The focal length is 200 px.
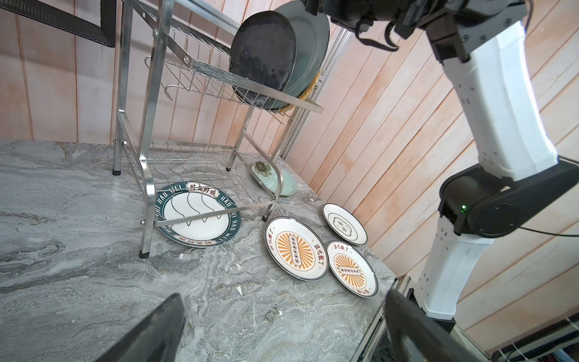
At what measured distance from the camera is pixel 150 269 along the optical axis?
0.36 m

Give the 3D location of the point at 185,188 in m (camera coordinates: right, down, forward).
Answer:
(-0.255, 0.006, 0.525)

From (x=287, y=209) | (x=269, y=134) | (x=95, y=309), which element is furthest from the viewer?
(x=269, y=134)

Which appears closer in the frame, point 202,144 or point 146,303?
point 146,303

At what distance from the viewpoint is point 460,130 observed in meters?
0.65

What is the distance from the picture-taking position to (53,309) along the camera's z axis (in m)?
0.27

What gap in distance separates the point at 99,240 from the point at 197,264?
168 mm

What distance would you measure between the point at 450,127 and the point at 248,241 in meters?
0.72

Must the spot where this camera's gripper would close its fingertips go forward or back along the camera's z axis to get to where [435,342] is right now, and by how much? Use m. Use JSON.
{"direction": "back", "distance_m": 0.031}

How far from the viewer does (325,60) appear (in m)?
0.88

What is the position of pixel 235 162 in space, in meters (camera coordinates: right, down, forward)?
(-0.185, -0.086, 0.778)

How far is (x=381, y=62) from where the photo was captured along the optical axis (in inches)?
30.65

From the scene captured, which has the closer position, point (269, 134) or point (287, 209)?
point (287, 209)

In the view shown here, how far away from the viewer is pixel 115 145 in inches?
17.50

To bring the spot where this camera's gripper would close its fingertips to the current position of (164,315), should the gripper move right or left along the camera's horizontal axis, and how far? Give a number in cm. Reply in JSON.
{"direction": "left", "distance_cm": 4.6}

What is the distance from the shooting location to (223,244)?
0.47 metres

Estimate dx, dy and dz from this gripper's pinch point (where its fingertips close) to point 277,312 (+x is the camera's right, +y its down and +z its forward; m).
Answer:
(-0.012, 0.186, 0.316)

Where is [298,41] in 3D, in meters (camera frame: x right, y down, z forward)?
(0.032, -0.290, 0.432)

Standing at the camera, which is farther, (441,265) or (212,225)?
(212,225)

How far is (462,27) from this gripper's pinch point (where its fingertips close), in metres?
0.32

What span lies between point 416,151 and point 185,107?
80.0 centimetres

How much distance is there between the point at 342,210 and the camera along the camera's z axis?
2.805 ft

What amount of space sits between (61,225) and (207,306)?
0.28m

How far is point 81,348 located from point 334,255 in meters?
0.56

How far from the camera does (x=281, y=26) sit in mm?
394

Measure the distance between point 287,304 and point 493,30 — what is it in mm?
497

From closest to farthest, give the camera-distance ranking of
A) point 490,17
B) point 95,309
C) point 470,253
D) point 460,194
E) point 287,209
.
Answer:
1. point 490,17
2. point 95,309
3. point 460,194
4. point 470,253
5. point 287,209
